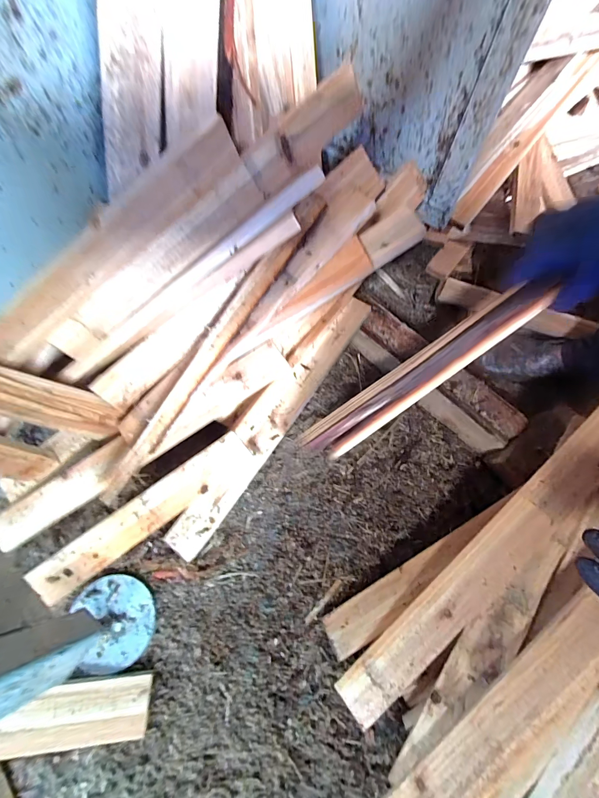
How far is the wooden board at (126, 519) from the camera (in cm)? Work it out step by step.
Edge pixels: (37, 592), (245, 448)
True span ≈ 35.6 cm
Span in the image = √((245 - 37)² + (592 - 448)²) = 253 px
Focal length ≈ 330 px
Depth = focal length × true span / span in the image = 330 × 35.6 / 253 = 46.4 cm
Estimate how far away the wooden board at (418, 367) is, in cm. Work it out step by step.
Edge pixels: (313, 452), (551, 284)
True span ≈ 37.4 cm
Span in the image = √((551 - 313)² + (452 - 284)²) = 291 px
Depth = focal length × true span / span in the image = 330 × 37.4 / 291 = 42.4 cm
